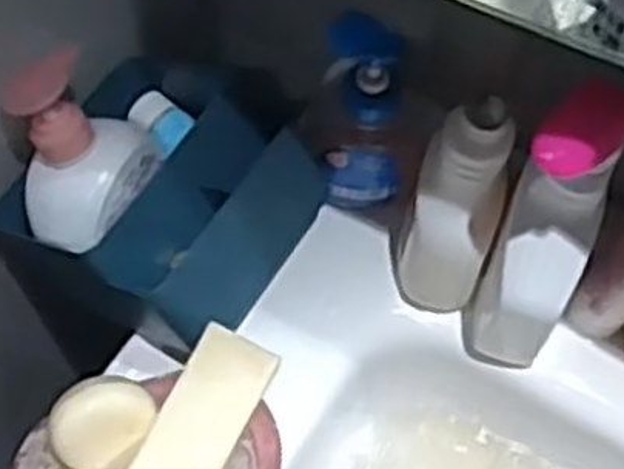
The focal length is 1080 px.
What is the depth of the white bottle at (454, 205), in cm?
65.8
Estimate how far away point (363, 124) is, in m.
0.673
